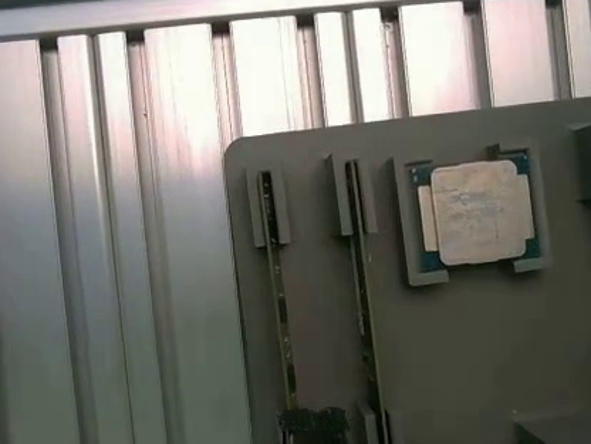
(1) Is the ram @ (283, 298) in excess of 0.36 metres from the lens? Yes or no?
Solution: No
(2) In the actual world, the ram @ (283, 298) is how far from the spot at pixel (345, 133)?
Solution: ~0.080 metres
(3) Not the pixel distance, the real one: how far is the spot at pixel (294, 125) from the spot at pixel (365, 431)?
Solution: ~0.141 metres
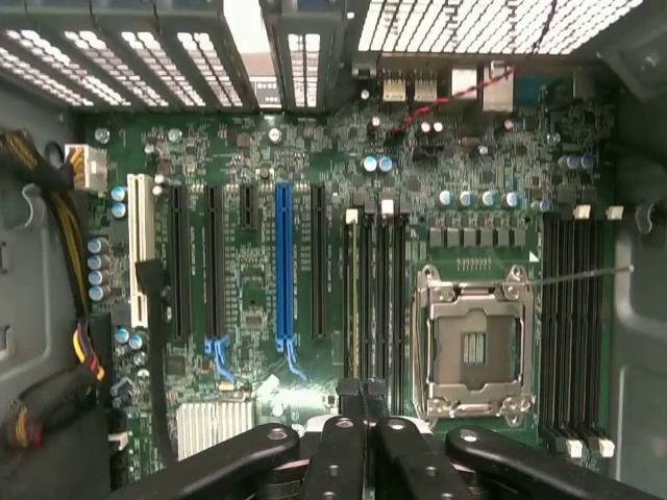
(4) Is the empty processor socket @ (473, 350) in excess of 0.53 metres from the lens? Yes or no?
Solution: No
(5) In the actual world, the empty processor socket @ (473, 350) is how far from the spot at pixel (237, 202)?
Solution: ~0.171 metres
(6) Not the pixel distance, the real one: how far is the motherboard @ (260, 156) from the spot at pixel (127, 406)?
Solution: ~0.171 metres
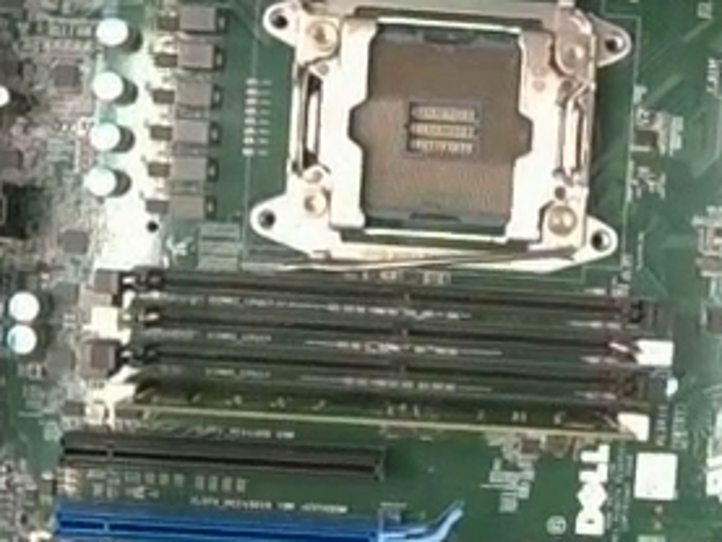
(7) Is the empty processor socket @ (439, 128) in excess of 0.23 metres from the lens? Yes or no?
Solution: Yes
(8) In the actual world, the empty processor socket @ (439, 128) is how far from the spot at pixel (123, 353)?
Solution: ~0.106 metres
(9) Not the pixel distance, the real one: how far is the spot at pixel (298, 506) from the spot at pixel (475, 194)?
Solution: ~0.103 metres
